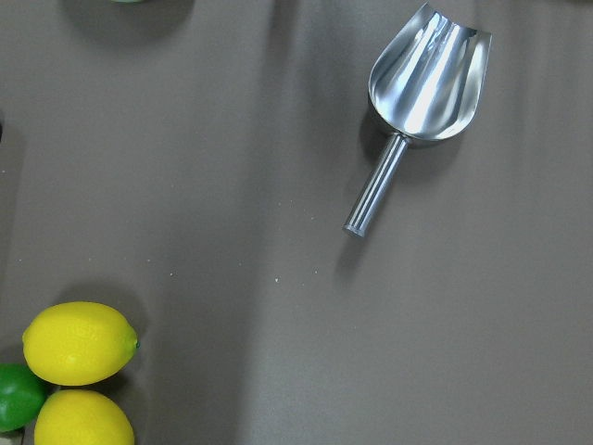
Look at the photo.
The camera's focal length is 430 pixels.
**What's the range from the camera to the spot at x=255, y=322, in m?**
0.394 m or so.

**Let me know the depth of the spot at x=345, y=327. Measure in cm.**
Maybe 39.3 cm.

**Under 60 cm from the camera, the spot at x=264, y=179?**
yes

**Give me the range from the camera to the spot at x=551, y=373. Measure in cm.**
About 38.9 cm from the camera.

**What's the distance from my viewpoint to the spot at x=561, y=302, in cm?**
Roughly 39.5 cm.

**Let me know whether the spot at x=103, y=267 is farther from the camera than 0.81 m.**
no

